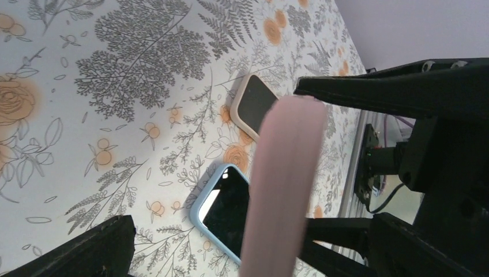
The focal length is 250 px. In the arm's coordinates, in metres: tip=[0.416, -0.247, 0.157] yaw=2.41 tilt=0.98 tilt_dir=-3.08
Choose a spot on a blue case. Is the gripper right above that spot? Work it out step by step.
Blue case: at (213, 181)
Where the gripper would land: (116, 208)
Gap right in the image ≈ 0.088 m
Gap up in the image ≈ 0.022 m
Image right, in the arm's axes = (cos(yaw), sin(yaw)) = (cos(2.41), sin(2.41)) = (-0.744, 0.668)
Image up, in the arm's axes = (-sin(yaw), cos(yaw)) = (-0.668, -0.744)
Move = gap right × image right + gap up × image up = 0.088 × (-0.744, 0.668) + 0.022 × (-0.668, -0.744) = (-0.080, 0.042) m
Target = tip + move = (0.416, -0.247) + (-0.080, 0.042) = (0.336, -0.205) m
Distance to move = √((-0.080)² + 0.042²) = 0.090 m
Lined up (within 0.02 m)? 0.090 ≥ 0.02, so no
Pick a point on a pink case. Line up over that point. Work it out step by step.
Pink case: at (288, 152)
Where the gripper would land: (116, 208)
Gap right in the image ≈ -0.029 m, after correcting for the viewing angle (in raw pixels, the point is right of the landing spot)
Gap up in the image ≈ 0.023 m
Image right, in the arm's axes = (cos(yaw), sin(yaw)) = (cos(2.41), sin(2.41)) = (-0.744, 0.668)
Image up, in the arm's axes = (-sin(yaw), cos(yaw)) = (-0.668, -0.744)
Move = gap right × image right + gap up × image up = -0.029 × (-0.744, 0.668) + 0.023 × (-0.668, -0.744) = (0.006, -0.036) m
Target = tip + move = (0.416, -0.247) + (0.006, -0.036) = (0.422, -0.283) m
Distance to move = √(0.006² + (-0.036)²) = 0.036 m
Lined up already (within 0.02 m)? 0.036 ≥ 0.02, so no
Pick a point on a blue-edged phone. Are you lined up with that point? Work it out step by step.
Blue-edged phone: at (219, 208)
Where the gripper would land: (116, 208)
Gap right in the image ≈ 0.096 m
Gap up in the image ≈ -0.004 m
Image right, in the arm's axes = (cos(yaw), sin(yaw)) = (cos(2.41), sin(2.41)) = (-0.744, 0.668)
Image up, in the arm's axes = (-sin(yaw), cos(yaw)) = (-0.668, -0.744)
Move = gap right × image right + gap up × image up = 0.096 × (-0.744, 0.668) + (-0.004) × (-0.668, -0.744) = (-0.069, 0.067) m
Target = tip + move = (0.416, -0.247) + (-0.069, 0.067) = (0.347, -0.180) m
Distance to move = √((-0.069)² + 0.067²) = 0.096 m
Lined up (within 0.02 m)? 0.096 ≥ 0.02, so no
